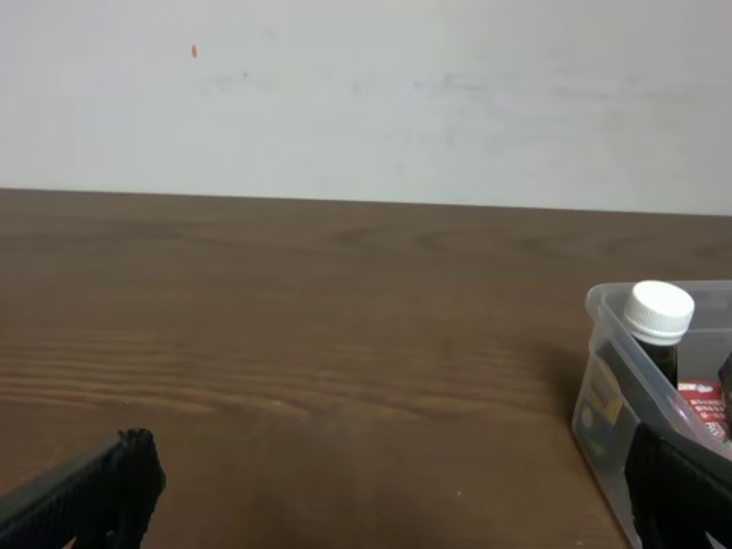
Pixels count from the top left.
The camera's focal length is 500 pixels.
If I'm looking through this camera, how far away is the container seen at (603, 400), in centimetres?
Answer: about 27 cm
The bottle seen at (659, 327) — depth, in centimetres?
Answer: about 24 cm
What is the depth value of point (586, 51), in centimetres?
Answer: about 52 cm
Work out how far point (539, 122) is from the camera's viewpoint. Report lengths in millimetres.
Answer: about 564 mm
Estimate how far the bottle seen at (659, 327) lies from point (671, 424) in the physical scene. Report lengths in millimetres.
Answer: about 55 mm
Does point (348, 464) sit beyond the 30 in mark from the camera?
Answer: no
